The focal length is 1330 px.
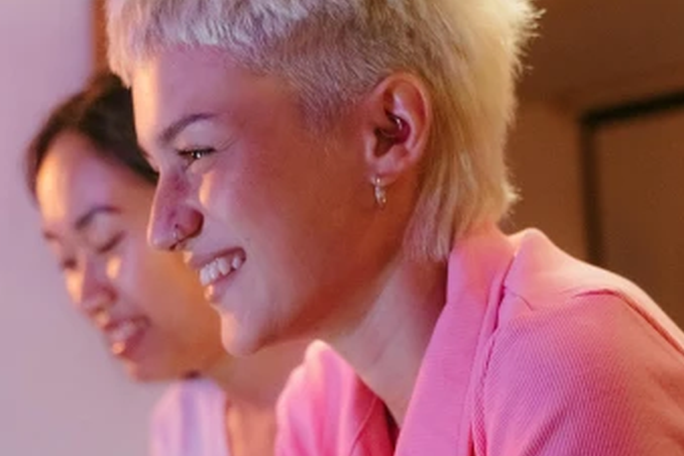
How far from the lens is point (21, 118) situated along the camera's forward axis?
4.66ft

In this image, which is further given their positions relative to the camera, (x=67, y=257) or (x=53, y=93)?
(x=53, y=93)

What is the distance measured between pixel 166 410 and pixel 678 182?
0.98 meters

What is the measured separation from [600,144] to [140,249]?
68cm

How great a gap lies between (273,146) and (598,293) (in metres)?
0.19

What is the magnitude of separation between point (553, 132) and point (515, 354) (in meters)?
0.81

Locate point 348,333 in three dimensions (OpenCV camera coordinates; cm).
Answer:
(0, 6, 77)

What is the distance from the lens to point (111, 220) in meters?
1.10

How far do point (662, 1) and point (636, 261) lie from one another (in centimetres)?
39

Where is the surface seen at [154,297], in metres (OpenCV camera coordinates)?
(-0.15, 0.06, 1.10)

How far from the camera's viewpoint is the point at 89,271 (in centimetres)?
112

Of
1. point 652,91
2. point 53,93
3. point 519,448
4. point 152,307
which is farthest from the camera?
point 652,91

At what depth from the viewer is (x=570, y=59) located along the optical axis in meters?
1.66

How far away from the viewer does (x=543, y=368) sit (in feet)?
2.12

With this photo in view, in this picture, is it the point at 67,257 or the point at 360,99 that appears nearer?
the point at 360,99

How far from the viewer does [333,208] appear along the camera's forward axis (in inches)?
28.9

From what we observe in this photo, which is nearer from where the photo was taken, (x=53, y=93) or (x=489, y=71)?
(x=489, y=71)

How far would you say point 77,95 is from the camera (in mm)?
1180

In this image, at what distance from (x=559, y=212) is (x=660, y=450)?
94 cm

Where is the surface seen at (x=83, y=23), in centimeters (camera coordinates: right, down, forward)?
(-27, -21, 144)

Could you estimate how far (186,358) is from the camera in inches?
44.1

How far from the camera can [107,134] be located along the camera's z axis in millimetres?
1099

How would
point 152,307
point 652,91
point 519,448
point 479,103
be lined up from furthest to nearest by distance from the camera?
point 652,91
point 152,307
point 479,103
point 519,448
